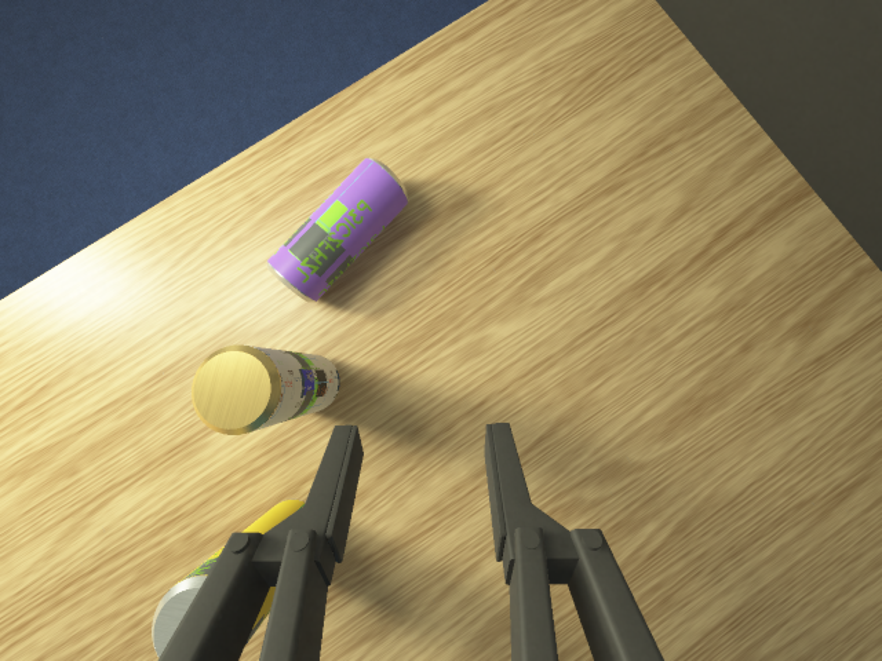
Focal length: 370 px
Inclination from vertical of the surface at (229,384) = 90 deg
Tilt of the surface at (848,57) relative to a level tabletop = 90 deg
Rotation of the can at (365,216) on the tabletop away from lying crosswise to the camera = 49 deg
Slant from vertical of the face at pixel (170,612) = 89 deg
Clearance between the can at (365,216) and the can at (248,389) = 4.6 cm
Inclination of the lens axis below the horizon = 84 deg
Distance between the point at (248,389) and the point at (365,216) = 17.3 cm
